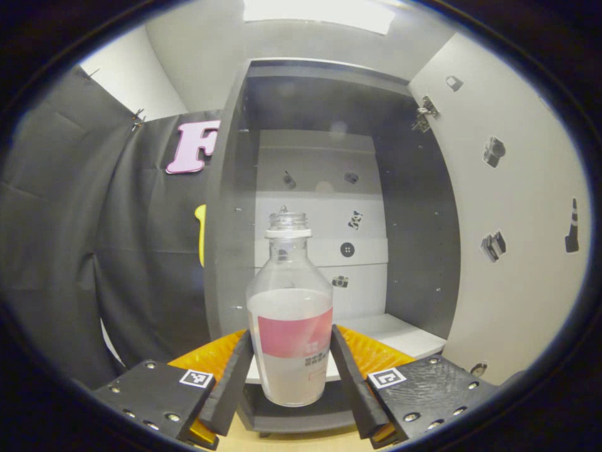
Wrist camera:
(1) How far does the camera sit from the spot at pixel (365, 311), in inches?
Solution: 6.4 inches.
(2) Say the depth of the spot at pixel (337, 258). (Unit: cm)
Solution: 16.9 centimeters.
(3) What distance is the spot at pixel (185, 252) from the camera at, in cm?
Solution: 20.3 centimeters.
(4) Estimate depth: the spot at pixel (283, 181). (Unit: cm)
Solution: 18.0 centimeters.
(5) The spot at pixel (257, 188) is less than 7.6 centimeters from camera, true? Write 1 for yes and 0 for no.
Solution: 0
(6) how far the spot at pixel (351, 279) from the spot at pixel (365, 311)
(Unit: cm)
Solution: 3.9 centimeters.
